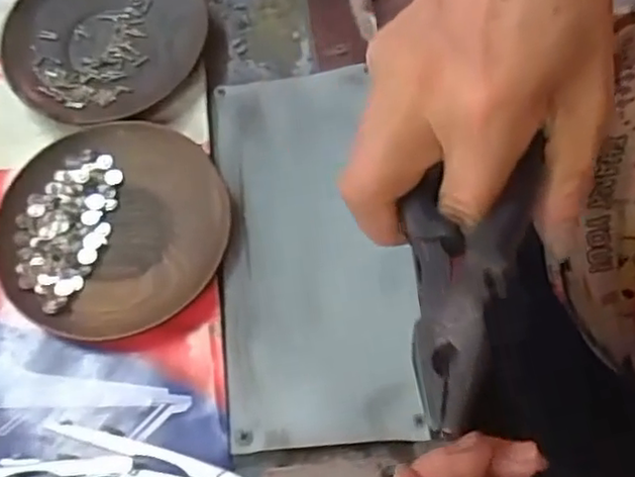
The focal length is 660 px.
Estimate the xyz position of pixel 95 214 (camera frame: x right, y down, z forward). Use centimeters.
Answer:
(-11.4, -1.2, 33.5)

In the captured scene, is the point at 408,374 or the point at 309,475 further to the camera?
the point at 408,374

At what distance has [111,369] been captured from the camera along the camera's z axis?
0.313 metres

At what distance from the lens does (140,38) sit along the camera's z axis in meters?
0.381

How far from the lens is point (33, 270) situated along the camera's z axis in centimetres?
32.1

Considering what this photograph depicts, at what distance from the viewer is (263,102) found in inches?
14.17

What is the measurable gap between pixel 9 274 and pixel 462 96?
234mm

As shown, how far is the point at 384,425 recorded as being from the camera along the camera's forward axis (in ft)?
0.953

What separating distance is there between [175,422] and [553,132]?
20.3cm

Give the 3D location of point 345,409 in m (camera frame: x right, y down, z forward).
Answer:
(0.013, 0.077, 0.294)

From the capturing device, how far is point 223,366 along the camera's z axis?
0.305m

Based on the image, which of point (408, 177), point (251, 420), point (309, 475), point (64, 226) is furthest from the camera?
point (64, 226)

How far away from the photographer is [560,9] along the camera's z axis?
0.223m

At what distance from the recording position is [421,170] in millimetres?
233

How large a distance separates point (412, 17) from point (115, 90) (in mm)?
189

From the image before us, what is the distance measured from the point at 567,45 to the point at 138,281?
21.7 centimetres

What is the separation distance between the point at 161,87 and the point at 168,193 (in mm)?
65

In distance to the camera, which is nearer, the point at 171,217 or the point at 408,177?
the point at 408,177

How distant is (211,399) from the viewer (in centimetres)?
30.3

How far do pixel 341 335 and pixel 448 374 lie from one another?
0.112m

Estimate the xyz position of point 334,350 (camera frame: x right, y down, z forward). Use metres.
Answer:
(0.008, 0.052, 0.304)

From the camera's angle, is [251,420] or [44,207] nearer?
[251,420]

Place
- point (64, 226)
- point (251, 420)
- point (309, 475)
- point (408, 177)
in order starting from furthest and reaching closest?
point (64, 226), point (251, 420), point (309, 475), point (408, 177)
